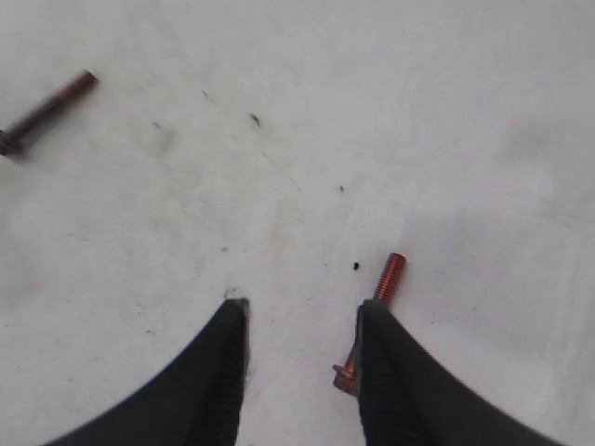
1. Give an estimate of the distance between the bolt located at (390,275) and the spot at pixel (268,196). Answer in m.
~0.085 meters
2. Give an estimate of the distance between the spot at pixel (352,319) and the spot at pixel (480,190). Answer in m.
~0.101 meters
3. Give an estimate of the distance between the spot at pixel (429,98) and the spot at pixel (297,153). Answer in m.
~0.086 meters
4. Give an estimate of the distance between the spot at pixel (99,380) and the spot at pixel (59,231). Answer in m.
~0.094 meters
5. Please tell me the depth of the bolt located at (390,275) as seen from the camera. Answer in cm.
It's about 24.5 centimeters away.
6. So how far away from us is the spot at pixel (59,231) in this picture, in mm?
287 millimeters.
